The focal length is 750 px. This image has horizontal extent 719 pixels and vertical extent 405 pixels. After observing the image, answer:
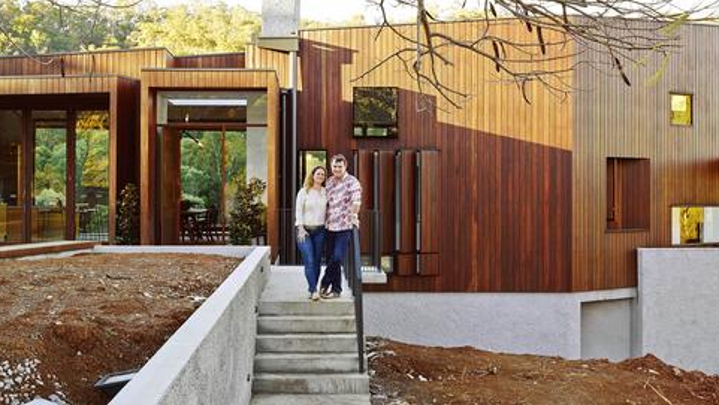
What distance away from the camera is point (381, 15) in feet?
18.1

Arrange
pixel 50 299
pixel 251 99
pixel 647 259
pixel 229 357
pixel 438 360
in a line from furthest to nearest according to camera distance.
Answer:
pixel 647 259 → pixel 251 99 → pixel 438 360 → pixel 50 299 → pixel 229 357

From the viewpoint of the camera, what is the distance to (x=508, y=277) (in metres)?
15.4

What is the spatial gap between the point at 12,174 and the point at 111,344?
11484mm

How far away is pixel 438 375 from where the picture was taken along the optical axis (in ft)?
26.2

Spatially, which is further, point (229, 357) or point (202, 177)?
point (202, 177)

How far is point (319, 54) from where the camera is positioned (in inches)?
606

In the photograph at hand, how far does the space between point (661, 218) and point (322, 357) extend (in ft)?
38.7

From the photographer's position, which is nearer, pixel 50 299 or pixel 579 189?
pixel 50 299

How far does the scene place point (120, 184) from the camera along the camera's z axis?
548 inches

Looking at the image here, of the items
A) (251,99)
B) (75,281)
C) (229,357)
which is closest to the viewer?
(229,357)

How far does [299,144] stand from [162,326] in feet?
34.0

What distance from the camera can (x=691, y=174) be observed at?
17215 mm

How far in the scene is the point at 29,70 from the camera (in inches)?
643

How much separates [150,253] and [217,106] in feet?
13.1

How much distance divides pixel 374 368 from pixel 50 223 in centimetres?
931

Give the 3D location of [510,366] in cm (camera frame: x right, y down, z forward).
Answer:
(166, 181, 843)

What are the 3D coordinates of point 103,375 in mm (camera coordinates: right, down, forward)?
(-1464, 992, 4282)

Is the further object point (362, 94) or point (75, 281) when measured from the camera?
point (362, 94)

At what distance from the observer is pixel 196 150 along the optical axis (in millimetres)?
14001

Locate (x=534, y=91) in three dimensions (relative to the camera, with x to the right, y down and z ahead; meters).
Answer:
(3.62, -2.30, 15.66)

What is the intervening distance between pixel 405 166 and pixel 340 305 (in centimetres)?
750

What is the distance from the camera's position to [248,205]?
13549 mm
